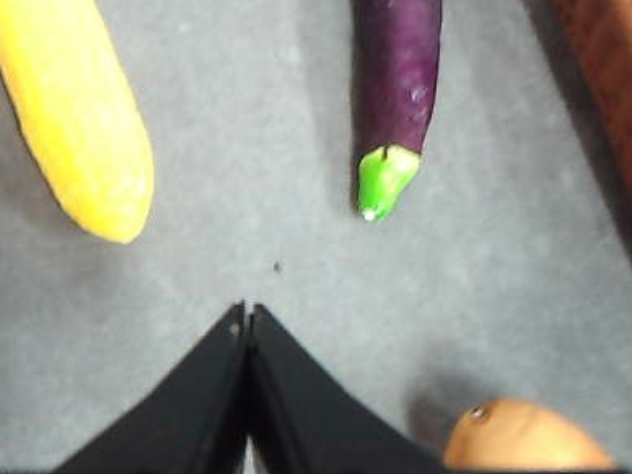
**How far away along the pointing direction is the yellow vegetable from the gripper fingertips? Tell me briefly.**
The yellow vegetable: 139 millimeters.

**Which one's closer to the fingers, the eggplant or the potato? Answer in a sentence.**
The potato is the nearer one.

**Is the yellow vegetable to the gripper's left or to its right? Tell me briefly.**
Confirmed: left.

